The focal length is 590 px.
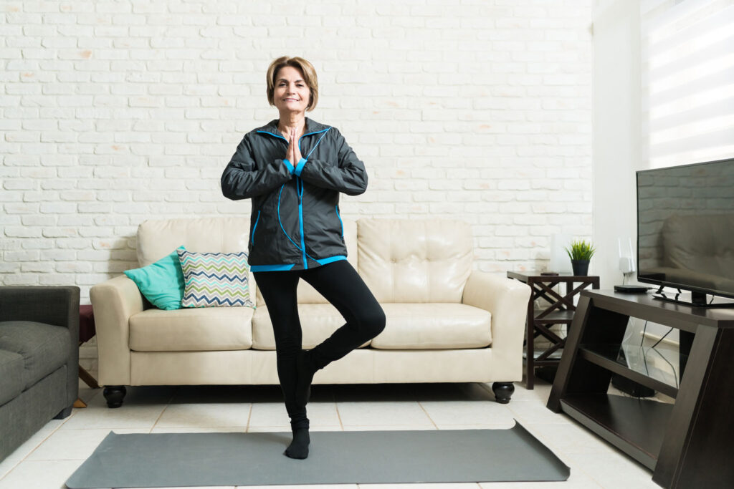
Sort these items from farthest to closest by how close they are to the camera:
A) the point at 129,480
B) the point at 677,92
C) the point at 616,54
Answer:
1. the point at 616,54
2. the point at 677,92
3. the point at 129,480

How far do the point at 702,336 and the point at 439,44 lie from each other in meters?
2.49

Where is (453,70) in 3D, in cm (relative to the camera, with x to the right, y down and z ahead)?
(55, -111, 376)

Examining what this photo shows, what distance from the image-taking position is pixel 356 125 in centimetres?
371

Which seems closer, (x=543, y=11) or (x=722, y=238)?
(x=722, y=238)

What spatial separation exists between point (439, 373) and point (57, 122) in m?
2.70

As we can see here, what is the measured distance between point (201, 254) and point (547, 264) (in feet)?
7.11

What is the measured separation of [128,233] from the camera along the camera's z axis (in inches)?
143

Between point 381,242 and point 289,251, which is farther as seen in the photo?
point 381,242

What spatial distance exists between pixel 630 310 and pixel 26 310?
2635 mm

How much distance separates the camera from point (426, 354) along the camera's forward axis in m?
2.88

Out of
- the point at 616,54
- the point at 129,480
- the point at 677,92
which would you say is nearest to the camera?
the point at 129,480

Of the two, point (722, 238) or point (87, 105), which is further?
point (87, 105)

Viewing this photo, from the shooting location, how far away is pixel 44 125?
11.7 feet

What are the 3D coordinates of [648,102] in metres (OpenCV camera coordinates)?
(1.52, -0.77, 3.19)

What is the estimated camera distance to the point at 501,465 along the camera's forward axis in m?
2.12

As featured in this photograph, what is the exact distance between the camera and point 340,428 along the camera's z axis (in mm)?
2527

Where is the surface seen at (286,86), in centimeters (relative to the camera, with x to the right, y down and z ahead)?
(-29, -57, 212)

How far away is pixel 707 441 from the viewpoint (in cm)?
189

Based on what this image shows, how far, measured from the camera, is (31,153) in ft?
11.7

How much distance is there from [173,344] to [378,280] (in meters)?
1.19

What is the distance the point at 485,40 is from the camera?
3768 millimetres

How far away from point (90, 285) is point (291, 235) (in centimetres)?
217
